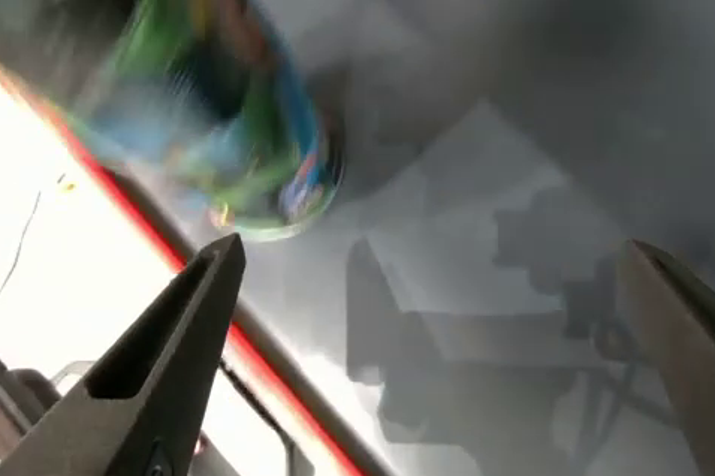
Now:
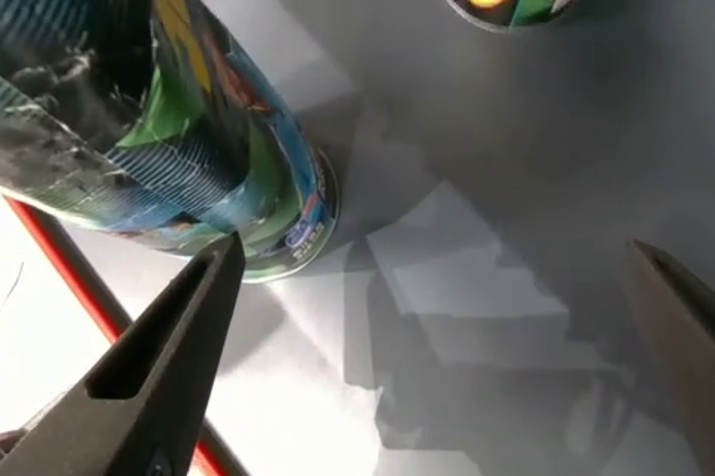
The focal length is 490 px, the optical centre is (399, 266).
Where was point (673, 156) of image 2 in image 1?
[641, 51]
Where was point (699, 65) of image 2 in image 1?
out of view
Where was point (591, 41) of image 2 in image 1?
out of view
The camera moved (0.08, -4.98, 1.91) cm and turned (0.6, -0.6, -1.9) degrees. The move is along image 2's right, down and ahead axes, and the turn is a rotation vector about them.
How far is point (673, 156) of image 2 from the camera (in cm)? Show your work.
In image 1: (641, 51)
Lens distortion: small
Corrected for the turn = (641, 51) rotated by (-0.6, 0.6, 1.9) degrees = (653, 64)
Parallax in y = 64 - 156 = -92 px
Pixels from centre = 64 - 266 = -202 px
Depth = (focal length * move down - pixels from centre * move ahead) / parallax = (490 * (-4.98) - (-202) * 1.91) / (-92) = (-2440.2 - (-385.82)) / (-92) = -2054.38 / (-92) = 22.3 cm
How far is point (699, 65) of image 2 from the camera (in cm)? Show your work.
In image 1: out of view, so can't triangulate
Depth: about 22.9 cm
